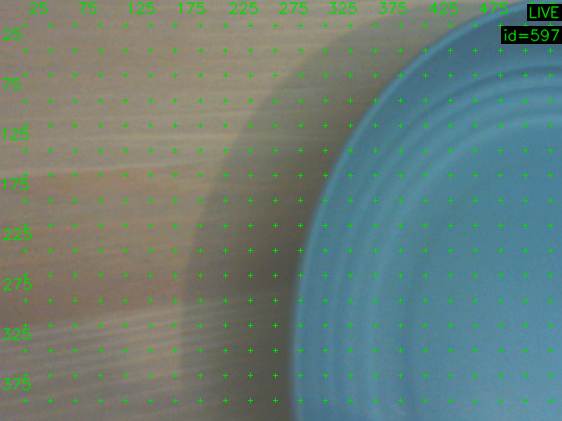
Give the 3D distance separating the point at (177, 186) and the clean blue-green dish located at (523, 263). roughly 0.095 m
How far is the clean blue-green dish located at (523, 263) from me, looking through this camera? roughly 0.208 m
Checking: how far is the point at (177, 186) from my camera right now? roughly 0.188 m
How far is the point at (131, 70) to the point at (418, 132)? roughly 0.074 m
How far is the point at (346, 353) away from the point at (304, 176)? roughly 0.046 m
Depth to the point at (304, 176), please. roughly 0.199 m
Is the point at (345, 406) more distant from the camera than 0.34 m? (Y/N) N
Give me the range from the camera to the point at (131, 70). roughly 0.189 m
